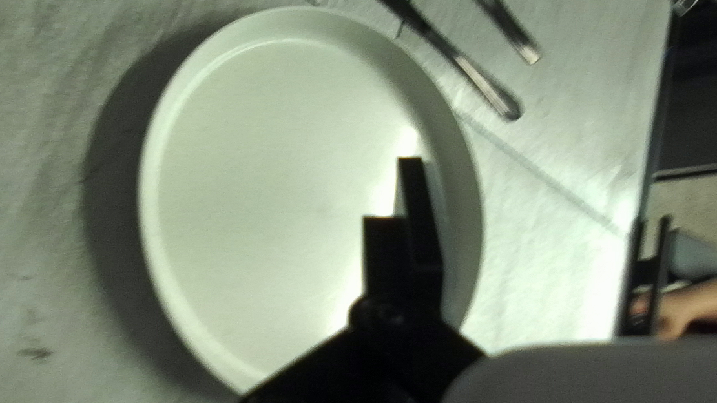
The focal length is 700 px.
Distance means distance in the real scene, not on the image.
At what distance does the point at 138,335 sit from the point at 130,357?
0.01 meters

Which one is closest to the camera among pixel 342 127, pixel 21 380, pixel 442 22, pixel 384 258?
pixel 384 258

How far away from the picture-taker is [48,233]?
13.87 inches

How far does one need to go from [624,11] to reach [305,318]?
20.21 inches

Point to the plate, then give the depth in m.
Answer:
[274, 161], 0.439 m

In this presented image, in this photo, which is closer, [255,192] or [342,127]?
[255,192]

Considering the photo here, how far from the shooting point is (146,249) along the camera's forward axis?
377 mm

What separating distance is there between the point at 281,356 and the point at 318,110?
6.32 inches

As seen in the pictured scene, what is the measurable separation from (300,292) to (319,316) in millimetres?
22

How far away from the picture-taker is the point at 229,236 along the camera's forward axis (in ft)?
1.36

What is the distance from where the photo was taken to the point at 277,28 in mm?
436

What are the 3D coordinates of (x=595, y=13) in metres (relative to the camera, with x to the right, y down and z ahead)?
(0.238, -0.189, 0.702)

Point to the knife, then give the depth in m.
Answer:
(400, 11), 0.523 m

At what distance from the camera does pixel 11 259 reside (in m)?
0.34

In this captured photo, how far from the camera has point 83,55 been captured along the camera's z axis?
0.37m

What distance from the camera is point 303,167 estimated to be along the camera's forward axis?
1.484ft

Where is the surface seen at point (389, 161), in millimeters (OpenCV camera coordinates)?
(22, -28, 497)

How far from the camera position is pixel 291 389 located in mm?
99
